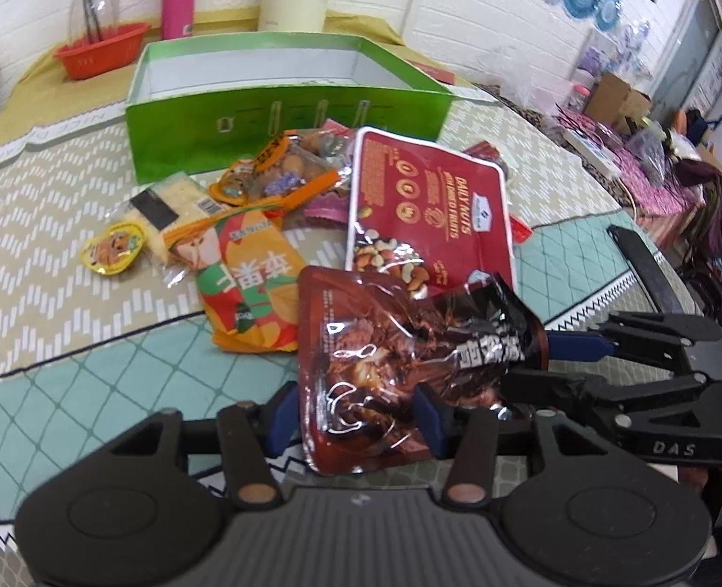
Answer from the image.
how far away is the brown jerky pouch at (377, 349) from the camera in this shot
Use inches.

6.7

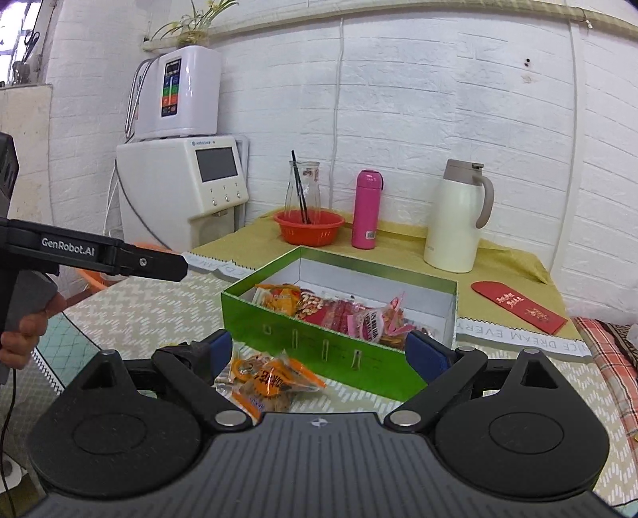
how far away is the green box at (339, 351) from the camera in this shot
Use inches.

11.8

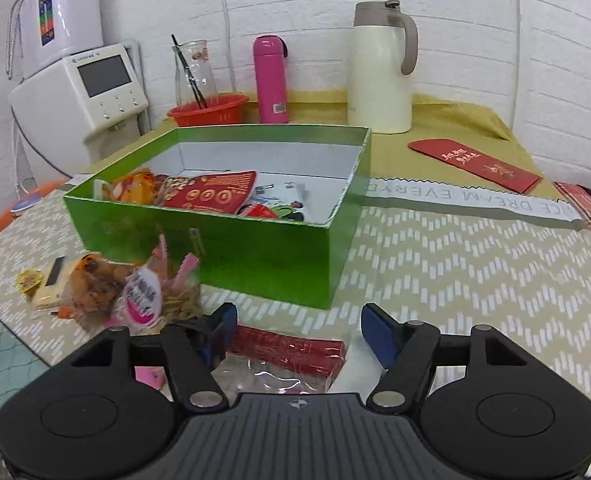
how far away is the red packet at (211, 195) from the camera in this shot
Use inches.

11.3

